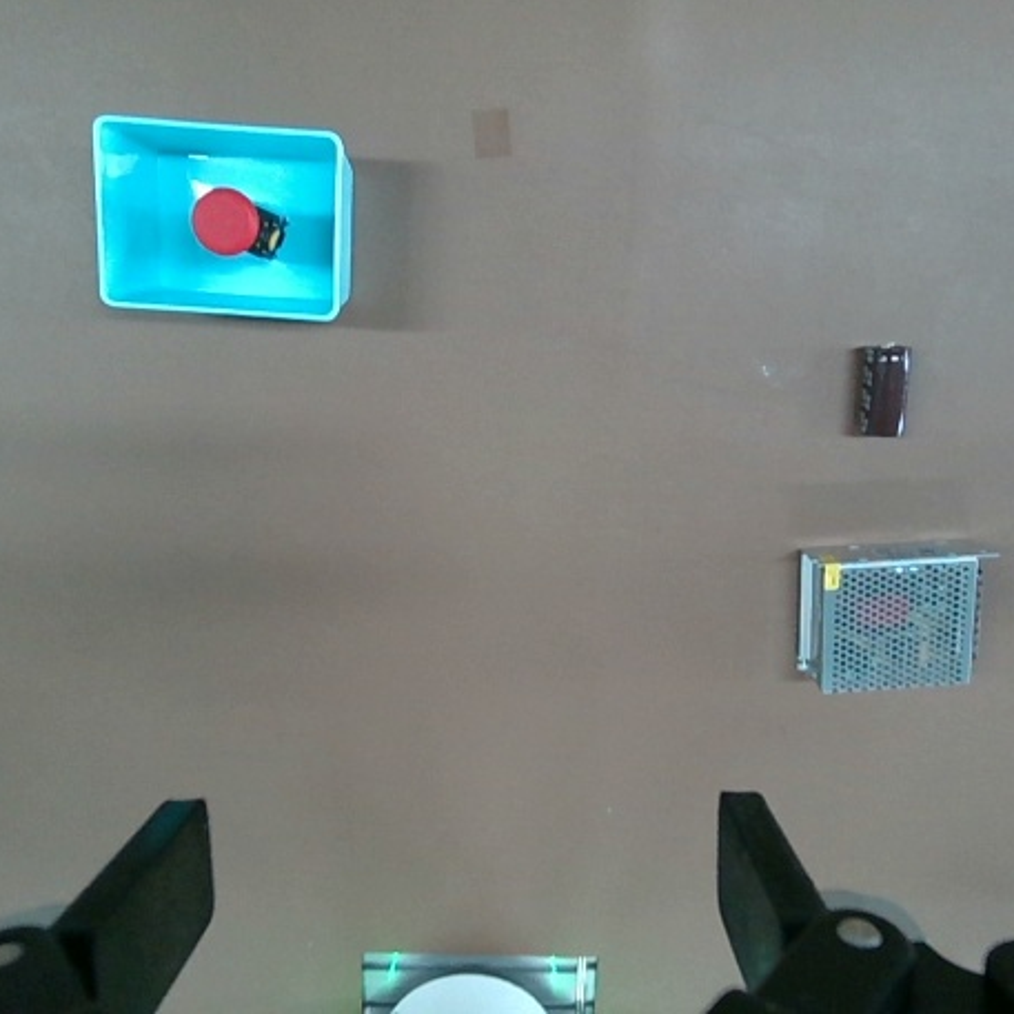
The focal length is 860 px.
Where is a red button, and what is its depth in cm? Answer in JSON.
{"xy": [222, 216], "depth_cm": 49.4}
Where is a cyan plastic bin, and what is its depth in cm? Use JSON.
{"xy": [154, 165], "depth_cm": 55.4}
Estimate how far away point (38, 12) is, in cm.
54.0
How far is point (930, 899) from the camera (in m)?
0.70
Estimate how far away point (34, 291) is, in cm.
58.0
